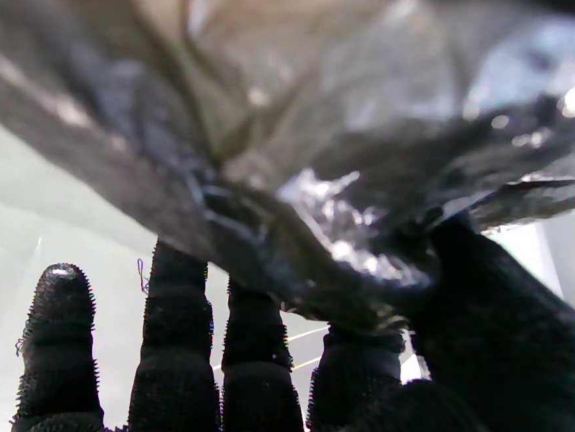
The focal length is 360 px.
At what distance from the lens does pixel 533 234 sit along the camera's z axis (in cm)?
102.9

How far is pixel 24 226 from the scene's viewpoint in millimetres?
328

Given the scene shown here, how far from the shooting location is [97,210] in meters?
0.371

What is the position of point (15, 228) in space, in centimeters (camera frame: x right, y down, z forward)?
(-26.5, 1.3, 32.4)

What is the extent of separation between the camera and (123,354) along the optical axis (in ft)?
1.282

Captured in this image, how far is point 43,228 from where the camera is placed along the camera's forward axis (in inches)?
13.34

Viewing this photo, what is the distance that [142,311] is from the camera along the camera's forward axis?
0.400 m

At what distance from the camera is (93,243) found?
369mm

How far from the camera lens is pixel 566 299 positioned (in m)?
1.190

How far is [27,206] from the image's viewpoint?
1.081ft

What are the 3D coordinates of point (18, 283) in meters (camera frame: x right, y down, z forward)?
(-0.263, 0.066, 0.326)

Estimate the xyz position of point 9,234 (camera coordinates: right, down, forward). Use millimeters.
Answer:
(-269, 18, 321)

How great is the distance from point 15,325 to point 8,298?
0.088ft
